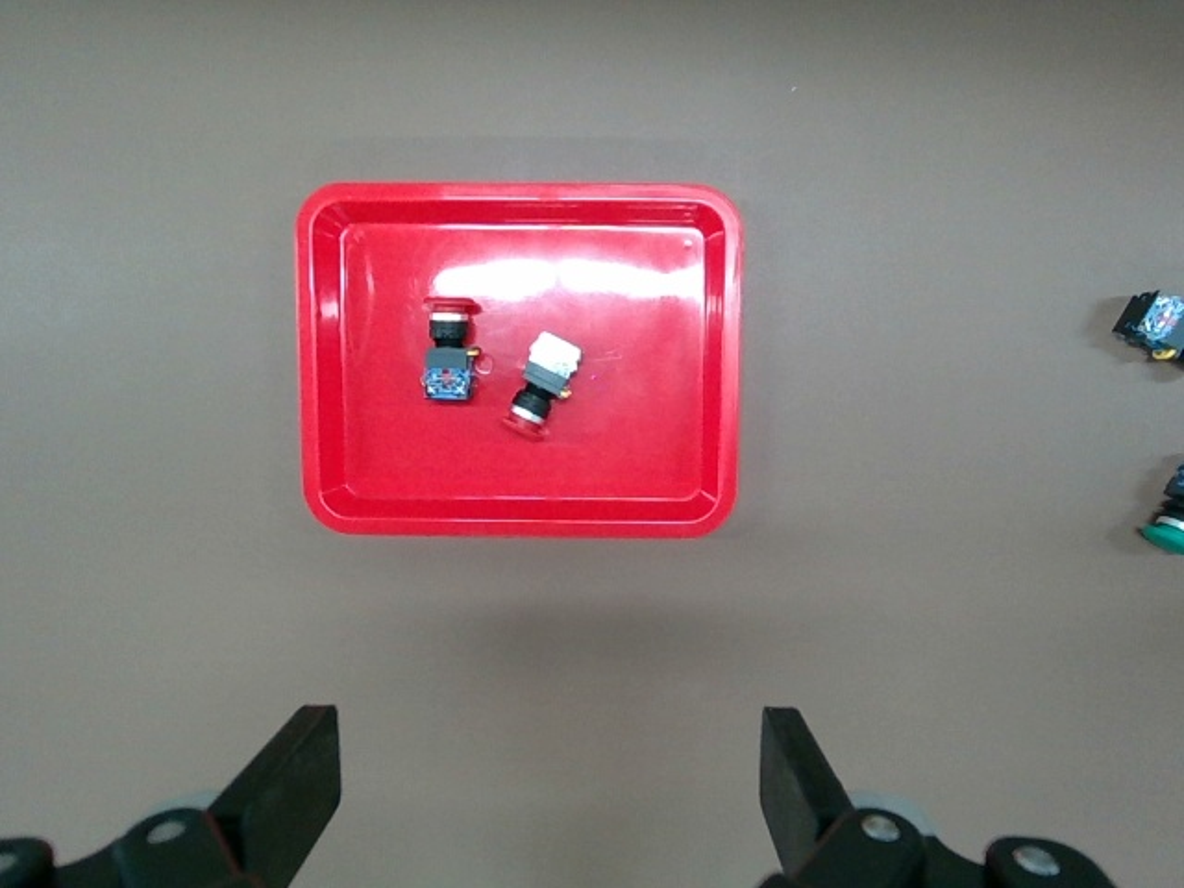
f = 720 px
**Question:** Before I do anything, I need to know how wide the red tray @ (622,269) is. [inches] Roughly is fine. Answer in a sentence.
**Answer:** In reality, the red tray @ (622,269) is 13 inches wide.

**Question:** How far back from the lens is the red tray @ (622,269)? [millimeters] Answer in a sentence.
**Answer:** The distance between the lens and the red tray @ (622,269) is 560 millimeters.

